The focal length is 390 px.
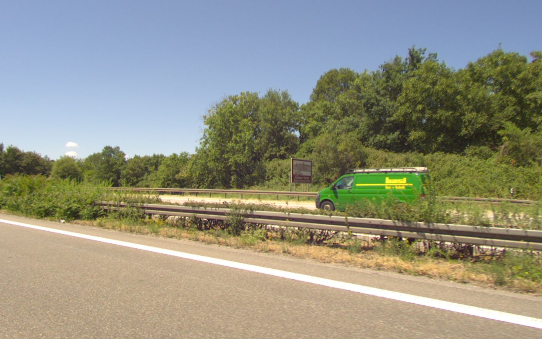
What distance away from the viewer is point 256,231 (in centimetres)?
950

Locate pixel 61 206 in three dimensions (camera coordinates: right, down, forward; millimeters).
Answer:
(-7903, 1350, 14246)

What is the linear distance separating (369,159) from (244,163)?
13.6 m

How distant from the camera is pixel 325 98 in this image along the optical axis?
1861 inches

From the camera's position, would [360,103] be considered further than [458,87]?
Yes

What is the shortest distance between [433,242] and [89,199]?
12.3 meters

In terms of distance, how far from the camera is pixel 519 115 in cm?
3352

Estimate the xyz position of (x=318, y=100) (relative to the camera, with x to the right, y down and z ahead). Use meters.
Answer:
(5.66, -8.08, 47.82)

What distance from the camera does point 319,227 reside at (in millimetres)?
8501

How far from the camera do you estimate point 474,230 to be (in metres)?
6.67

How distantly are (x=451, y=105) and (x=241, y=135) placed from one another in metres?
21.6

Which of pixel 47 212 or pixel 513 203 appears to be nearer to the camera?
pixel 513 203

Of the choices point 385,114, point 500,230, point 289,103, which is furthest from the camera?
point 289,103

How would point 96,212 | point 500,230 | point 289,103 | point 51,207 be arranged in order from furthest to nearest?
point 289,103 → point 51,207 → point 96,212 → point 500,230

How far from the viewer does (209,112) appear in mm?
55944

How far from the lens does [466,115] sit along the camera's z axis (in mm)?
33631

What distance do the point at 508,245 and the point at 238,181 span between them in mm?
38089

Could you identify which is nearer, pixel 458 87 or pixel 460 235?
pixel 460 235

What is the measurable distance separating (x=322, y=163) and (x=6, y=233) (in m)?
28.3

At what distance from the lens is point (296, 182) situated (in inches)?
1291

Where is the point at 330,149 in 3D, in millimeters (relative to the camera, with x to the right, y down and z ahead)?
(5039, -1707, 34197)

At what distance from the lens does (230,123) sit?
152 feet

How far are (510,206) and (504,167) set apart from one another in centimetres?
2365
